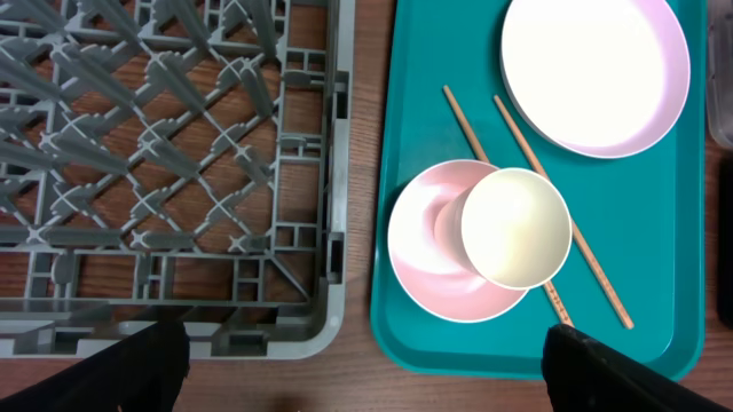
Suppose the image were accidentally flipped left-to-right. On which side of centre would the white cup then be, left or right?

Left.

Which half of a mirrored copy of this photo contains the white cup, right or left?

Left.

